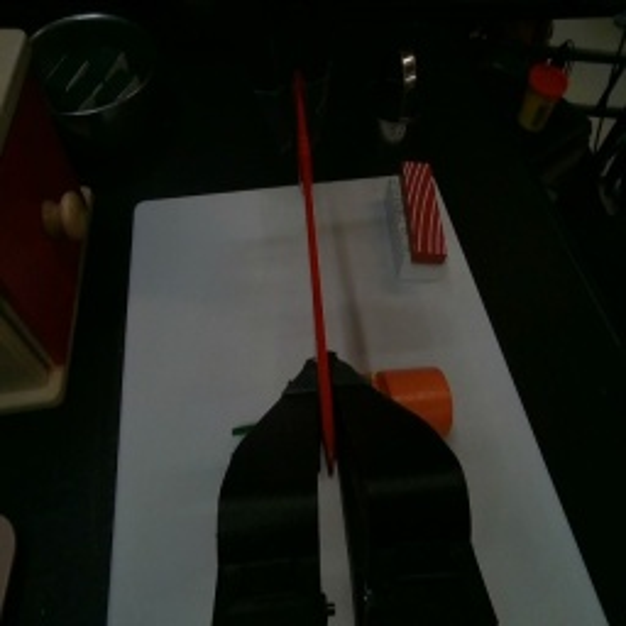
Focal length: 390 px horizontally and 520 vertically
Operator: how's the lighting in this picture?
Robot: pretty dim, with dark surroundings
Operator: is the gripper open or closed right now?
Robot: it looks mostly closed, with its jaws around a thin red object.
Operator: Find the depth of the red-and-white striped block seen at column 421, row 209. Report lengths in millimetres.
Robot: I'd say 301 mm.
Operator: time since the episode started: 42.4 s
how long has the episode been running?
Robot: it's been running for 42.4 seconds.
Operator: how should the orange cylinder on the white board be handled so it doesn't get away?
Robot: grip it gently so it doesn't roll
